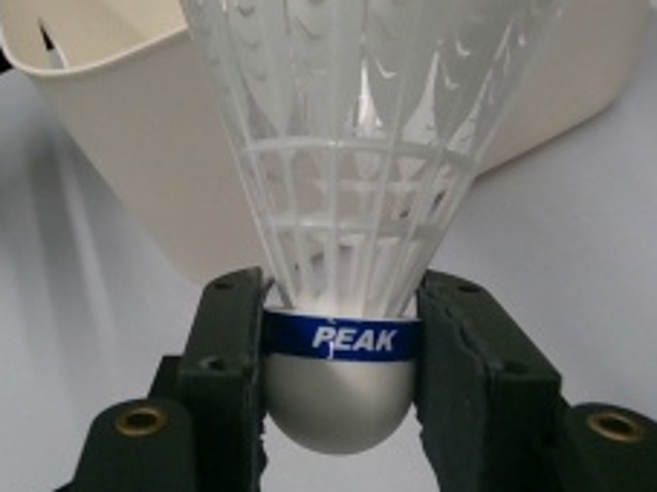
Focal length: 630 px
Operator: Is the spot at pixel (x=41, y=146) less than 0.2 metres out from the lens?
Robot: No
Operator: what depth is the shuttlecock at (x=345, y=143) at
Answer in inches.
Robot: The depth is 2.8 inches.
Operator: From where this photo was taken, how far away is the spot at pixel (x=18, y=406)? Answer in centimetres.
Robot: 29.4 centimetres.
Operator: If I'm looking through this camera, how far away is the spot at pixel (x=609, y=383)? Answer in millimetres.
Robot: Depth: 247 millimetres.
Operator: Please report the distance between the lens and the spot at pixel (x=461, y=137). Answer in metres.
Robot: The camera is 0.073 metres from the spot at pixel (x=461, y=137).
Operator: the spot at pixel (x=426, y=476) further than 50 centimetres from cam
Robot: No
